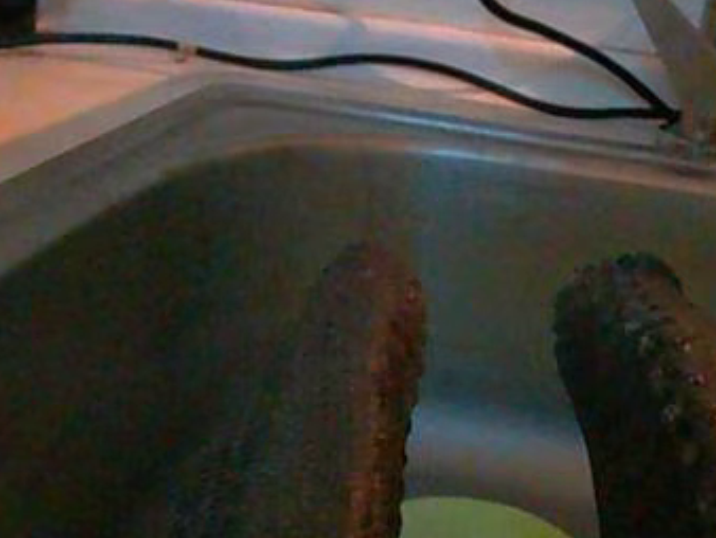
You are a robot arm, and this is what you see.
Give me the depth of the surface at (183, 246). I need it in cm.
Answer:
About 35.9 cm
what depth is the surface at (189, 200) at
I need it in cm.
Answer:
About 36.1 cm
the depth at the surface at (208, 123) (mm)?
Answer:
About 403 mm
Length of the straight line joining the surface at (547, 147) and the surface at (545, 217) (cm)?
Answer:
About 3.5 cm
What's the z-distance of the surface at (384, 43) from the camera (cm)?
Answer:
About 48.9 cm
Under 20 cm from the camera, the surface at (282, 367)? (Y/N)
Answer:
Y
